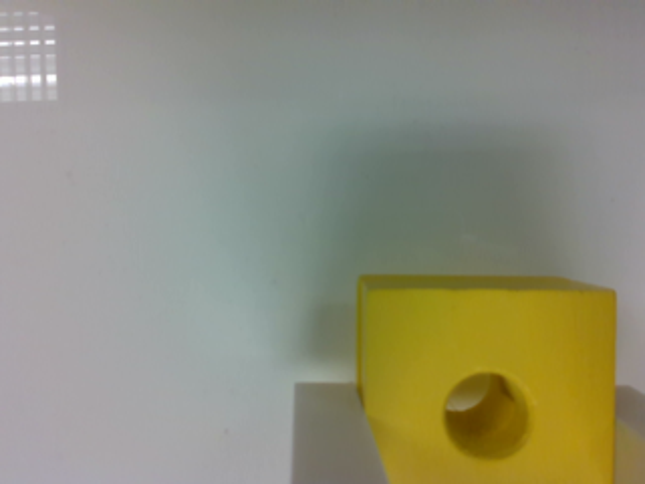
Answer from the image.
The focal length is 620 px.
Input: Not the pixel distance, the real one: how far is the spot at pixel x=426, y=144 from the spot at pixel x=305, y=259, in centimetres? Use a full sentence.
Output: The spot at pixel x=305, y=259 lies at a distance from the spot at pixel x=426, y=144 of about 9.2 cm.
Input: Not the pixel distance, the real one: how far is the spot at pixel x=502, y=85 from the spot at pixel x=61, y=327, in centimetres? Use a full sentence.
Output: The spot at pixel x=61, y=327 lies at a distance from the spot at pixel x=502, y=85 of about 27.7 cm.
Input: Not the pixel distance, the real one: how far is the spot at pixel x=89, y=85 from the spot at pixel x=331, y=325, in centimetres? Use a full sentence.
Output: The spot at pixel x=331, y=325 lies at a distance from the spot at pixel x=89, y=85 of about 18.7 cm.
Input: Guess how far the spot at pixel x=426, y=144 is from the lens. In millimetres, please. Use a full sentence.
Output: The distance between the lens and the spot at pixel x=426, y=144 is 341 mm.
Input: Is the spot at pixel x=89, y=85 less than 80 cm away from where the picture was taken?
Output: yes
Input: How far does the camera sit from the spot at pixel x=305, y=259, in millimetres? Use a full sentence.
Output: The distance from the camera to the spot at pixel x=305, y=259 is 343 mm.
